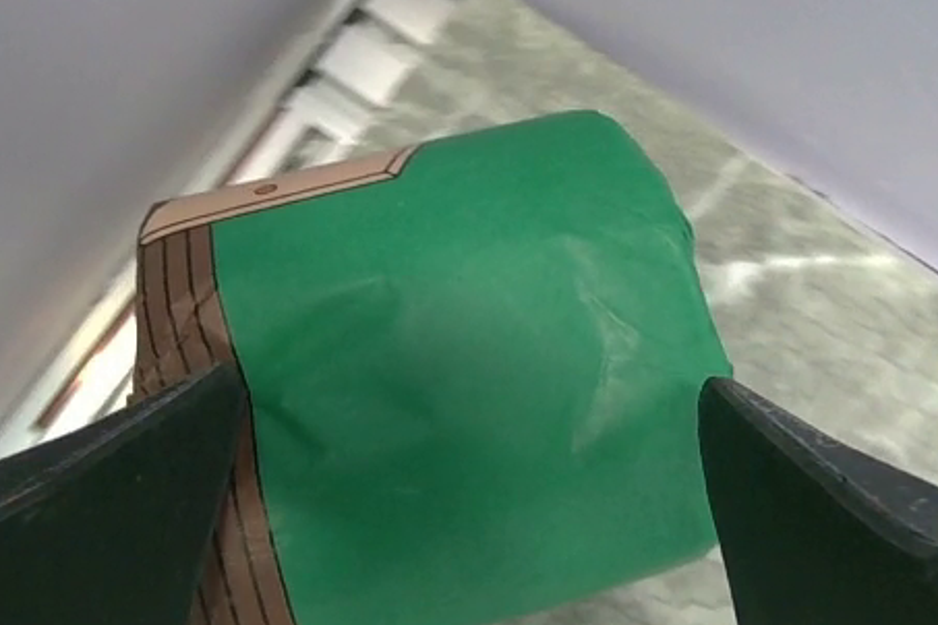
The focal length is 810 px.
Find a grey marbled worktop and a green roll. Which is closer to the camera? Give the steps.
Grey marbled worktop: pixel (835, 311), depth: about 28.7 cm
Green roll: pixel (460, 456), depth: about 14.0 cm
Compare the depths: 14.0 < 28.7
Closer: green roll
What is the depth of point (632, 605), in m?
0.25
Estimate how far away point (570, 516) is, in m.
0.14
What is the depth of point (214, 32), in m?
0.24
